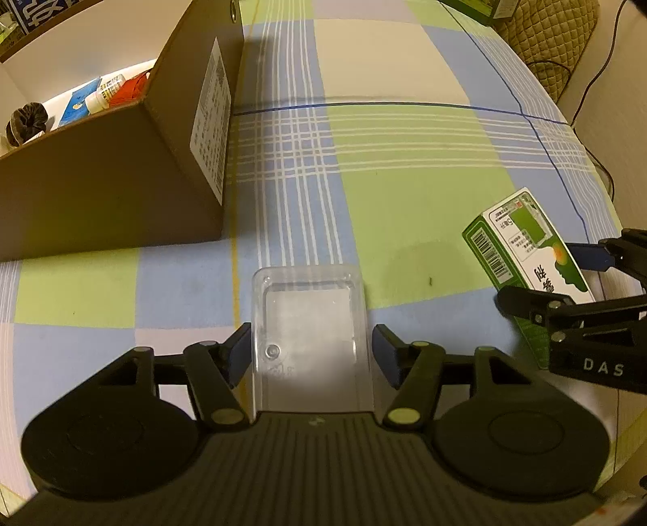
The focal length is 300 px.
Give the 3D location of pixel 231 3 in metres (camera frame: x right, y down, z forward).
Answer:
(-0.074, -0.220, 0.185)

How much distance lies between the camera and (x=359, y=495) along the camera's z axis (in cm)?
3.8

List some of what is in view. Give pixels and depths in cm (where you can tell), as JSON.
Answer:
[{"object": "cardboard box", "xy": [121, 170], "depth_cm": 10.5}, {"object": "clear plastic case", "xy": [309, 335]}]

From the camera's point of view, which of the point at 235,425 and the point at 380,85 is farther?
the point at 380,85

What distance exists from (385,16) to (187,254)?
38.2 centimetres

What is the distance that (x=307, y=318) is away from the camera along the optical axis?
148 millimetres

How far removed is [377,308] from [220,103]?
0.553ft

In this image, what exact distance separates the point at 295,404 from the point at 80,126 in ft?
0.514

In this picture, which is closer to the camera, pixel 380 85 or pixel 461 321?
pixel 461 321

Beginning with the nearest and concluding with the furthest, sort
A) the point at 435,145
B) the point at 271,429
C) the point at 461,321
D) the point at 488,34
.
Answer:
the point at 271,429 → the point at 461,321 → the point at 435,145 → the point at 488,34

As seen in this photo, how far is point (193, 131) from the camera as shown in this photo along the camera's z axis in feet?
0.421

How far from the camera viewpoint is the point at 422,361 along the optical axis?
8.3 cm

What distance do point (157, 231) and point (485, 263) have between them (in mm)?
208

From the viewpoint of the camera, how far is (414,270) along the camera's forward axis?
0.594ft

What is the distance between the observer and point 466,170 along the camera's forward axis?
212 millimetres

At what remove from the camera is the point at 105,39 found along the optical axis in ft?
0.679

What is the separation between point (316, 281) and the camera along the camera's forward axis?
0.156 m

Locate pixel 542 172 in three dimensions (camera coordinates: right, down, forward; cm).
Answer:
(21.2, -7.9, 21.7)
